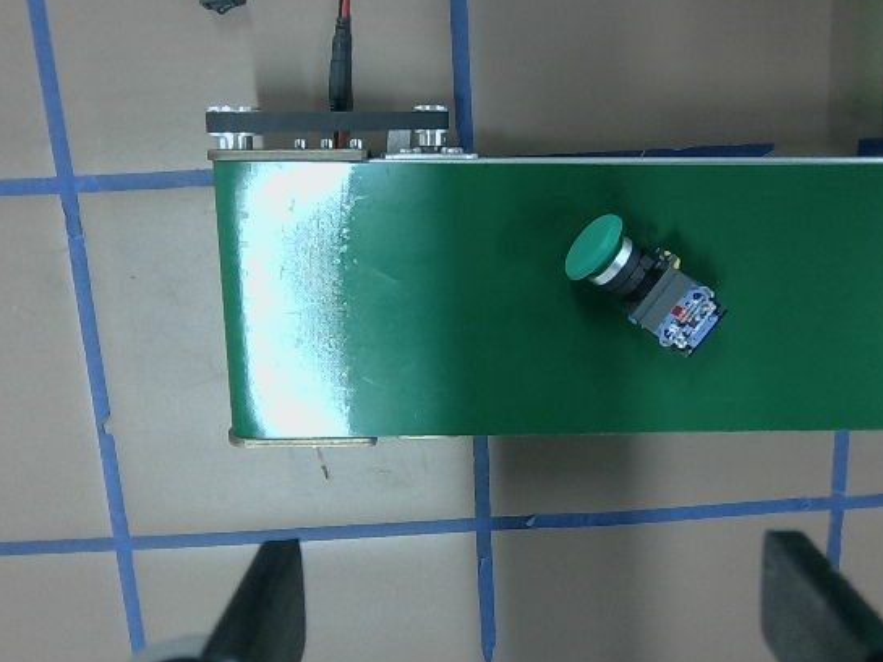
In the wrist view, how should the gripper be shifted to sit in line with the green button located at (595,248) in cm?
5.0 right; 5.0 up
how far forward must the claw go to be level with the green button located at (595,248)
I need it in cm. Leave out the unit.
22.5
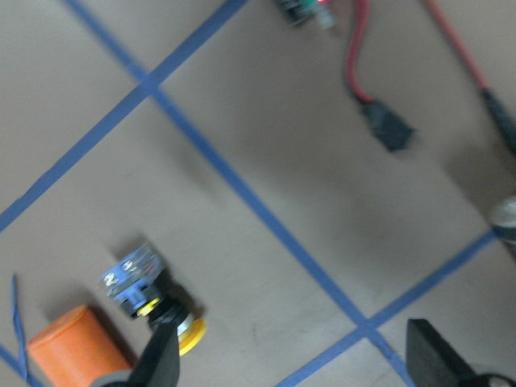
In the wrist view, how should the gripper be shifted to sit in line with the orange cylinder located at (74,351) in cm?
14.0 left; 6.0 down
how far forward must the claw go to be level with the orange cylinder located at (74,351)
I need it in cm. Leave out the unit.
8.7
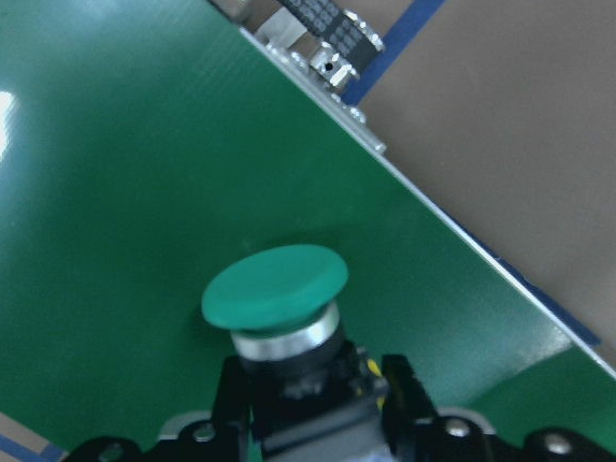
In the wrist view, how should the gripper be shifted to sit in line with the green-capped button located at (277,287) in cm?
1.1 left; 3.8 up
